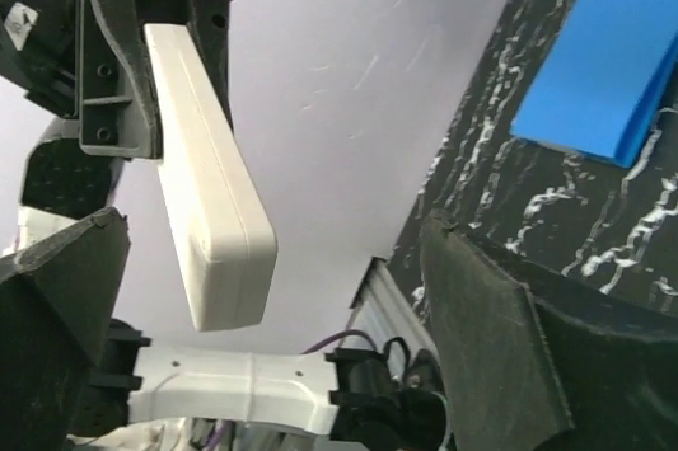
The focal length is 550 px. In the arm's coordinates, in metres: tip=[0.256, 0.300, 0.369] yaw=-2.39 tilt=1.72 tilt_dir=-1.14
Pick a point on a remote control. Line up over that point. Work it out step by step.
Remote control: at (204, 164)
Where the gripper would land: (269, 221)
Gap right in the picture ~ -0.002 m
Gap up in the picture ~ 0.018 m
Picture right, in the arm's axes = (cos(yaw), sin(yaw)) = (cos(-2.39), sin(-2.39)) = (-0.731, -0.683)
Picture up, in the arm's axes = (-sin(yaw), cos(yaw)) = (0.683, -0.731)
Move = gap right * picture right + gap up * picture up = -0.002 * (-0.731, -0.683) + 0.018 * (0.683, -0.731) = (0.014, -0.012) m
Goal = tip + move = (0.256, 0.300) + (0.014, -0.012) = (0.270, 0.288) m
Length of the move = sqrt(0.014**2 + (-0.012)**2) = 0.018 m
Lined up already (within 0.02 m)? 0.018 < 0.02, so yes
